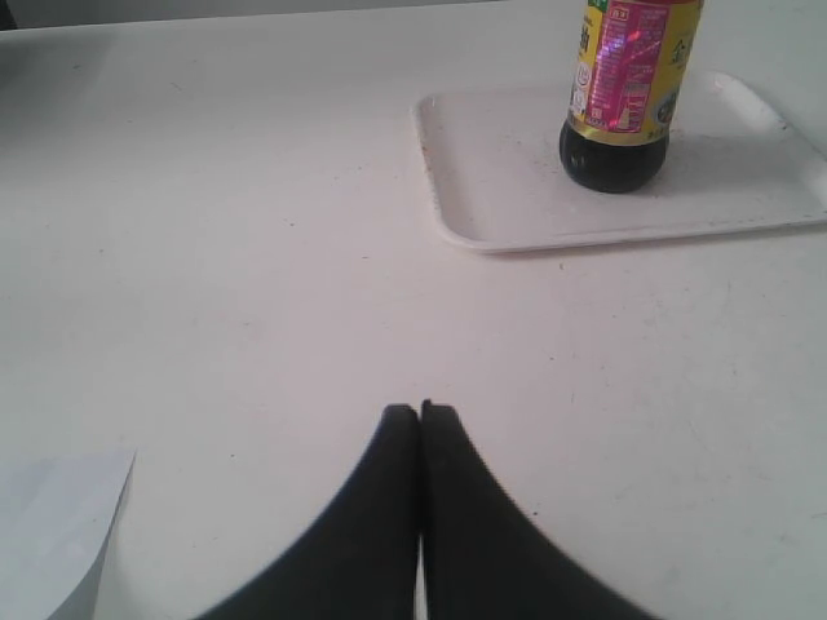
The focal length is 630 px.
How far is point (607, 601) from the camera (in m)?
0.062
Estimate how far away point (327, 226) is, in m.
0.387
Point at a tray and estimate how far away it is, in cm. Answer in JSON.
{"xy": [742, 171], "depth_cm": 42.0}
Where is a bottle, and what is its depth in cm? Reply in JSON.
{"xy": [636, 44], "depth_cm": 33.5}
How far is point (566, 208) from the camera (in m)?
0.394
